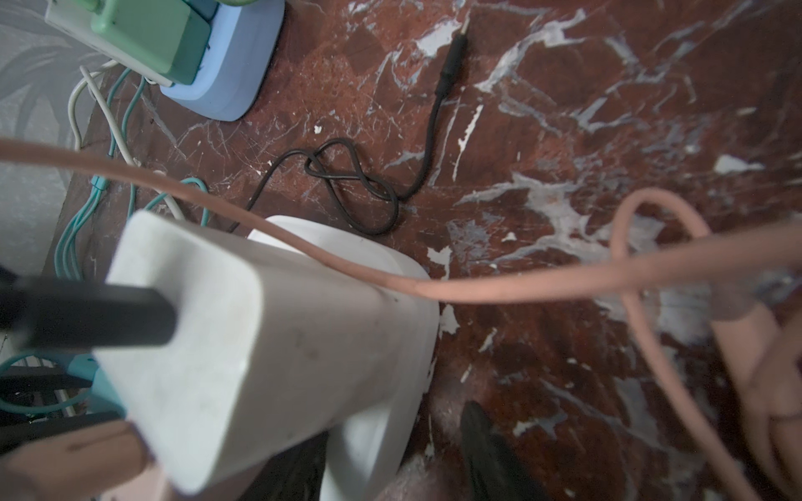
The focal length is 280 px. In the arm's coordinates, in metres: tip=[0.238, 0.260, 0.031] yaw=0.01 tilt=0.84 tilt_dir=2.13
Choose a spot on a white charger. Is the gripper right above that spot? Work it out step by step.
White charger: pixel (226, 330)
Spot straight below the gripper: (387, 413)
Error right in the picture ≈ 0.010 m, ignoring height (the point only appears left of the landing spot because of the viewpoint)
Error up in the picture ≈ 0.028 m
Picture right, in the arm's axes = (cos(yaw), sin(yaw)) = (cos(0.01), sin(0.01)) = (1.000, 0.010)
Picture up, in the arm's axes = (-sin(yaw), cos(yaw)) = (-0.010, 1.000)
Move = error right * picture right + error up * picture up = 0.010 * (1.000, 0.010) + 0.028 * (-0.010, 1.000) = (0.010, 0.028) m
New position = tip + move = (0.238, 0.260) + (0.010, 0.028) = (0.248, 0.288) m
Distance to move = sqrt(0.010^2 + 0.028^2) = 0.030 m
Lined up (within 0.02 m)? 0.030 >= 0.02, so no
